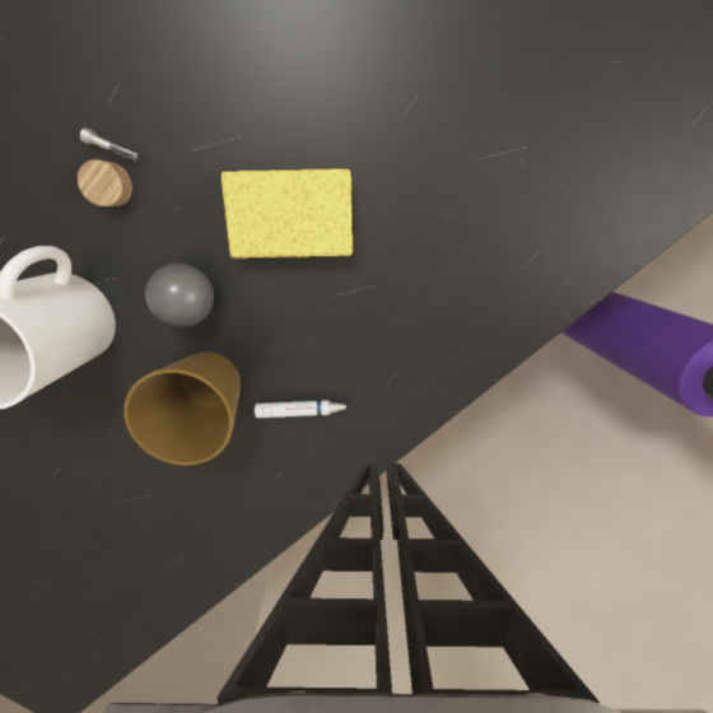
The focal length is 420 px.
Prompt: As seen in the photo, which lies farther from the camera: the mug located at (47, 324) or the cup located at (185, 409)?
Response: The cup.

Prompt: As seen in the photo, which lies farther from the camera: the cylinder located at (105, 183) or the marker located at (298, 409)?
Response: The marker.

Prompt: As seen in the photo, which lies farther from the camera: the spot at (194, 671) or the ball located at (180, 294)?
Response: The spot at (194, 671).

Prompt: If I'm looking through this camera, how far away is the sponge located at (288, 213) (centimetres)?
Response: About 35.5 cm.

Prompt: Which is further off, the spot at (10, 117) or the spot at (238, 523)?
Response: The spot at (238, 523).

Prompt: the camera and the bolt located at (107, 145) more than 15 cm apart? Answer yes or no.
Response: Yes.

